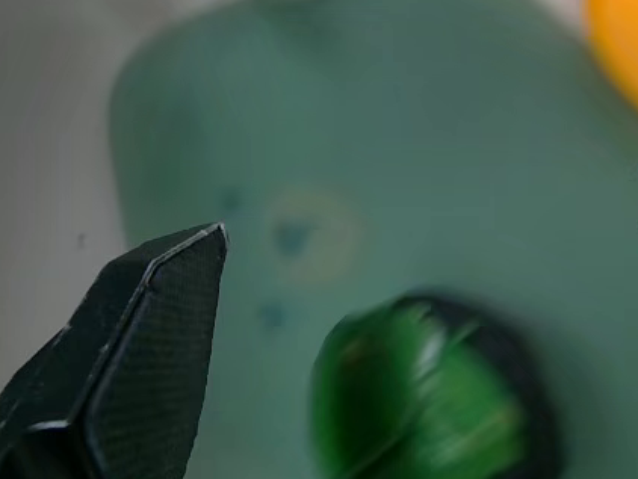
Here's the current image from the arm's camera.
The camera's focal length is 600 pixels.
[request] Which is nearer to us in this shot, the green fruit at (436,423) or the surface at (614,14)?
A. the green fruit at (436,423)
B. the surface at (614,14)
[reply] A. the green fruit at (436,423)
